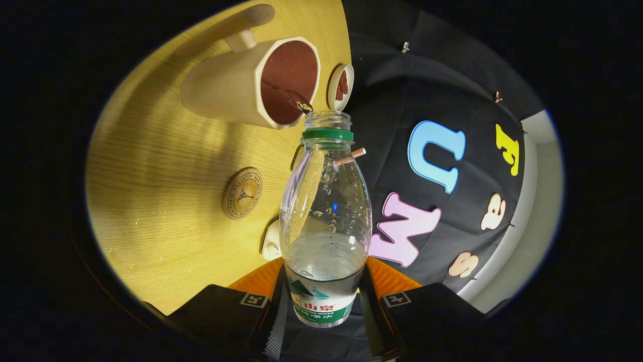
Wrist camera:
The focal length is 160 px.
Input: Tell me how far into the scene the bottle at [325, 216] sits, measured from the camera.
Output: Roughly 3.4 inches.
Input: Camera distance of the small white dish at [341, 86]?
Output: Roughly 18.1 inches.
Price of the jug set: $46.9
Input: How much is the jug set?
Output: $46.9
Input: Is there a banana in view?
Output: No, there is no banana in view.
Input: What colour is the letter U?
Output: The letter U is blue.
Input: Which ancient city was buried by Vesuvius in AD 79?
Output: Pompeii was buried by the eruption of Vesuvius in AD 79.
Input: Which is closest to the camera between the round cork coaster at [242, 193] and the surface at [358, 210]?
Output: The surface at [358, 210].
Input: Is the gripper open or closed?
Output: Closed around a bottle
